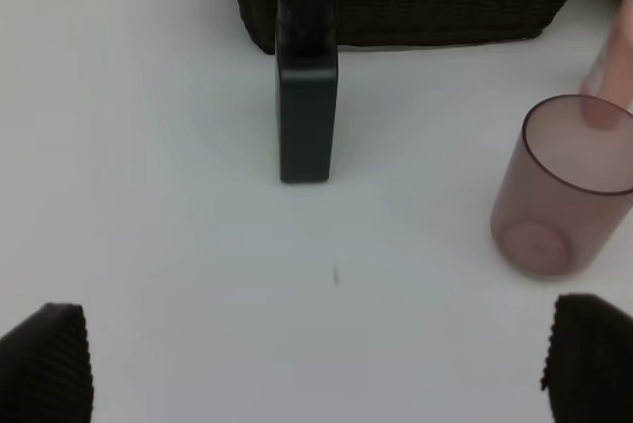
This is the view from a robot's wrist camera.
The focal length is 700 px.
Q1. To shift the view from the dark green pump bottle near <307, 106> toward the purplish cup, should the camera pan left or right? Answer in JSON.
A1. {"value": "right"}

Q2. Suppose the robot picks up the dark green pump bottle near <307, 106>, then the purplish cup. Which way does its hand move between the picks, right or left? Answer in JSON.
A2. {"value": "right"}

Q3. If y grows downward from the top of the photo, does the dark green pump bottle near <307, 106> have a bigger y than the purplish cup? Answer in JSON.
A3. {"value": "no"}

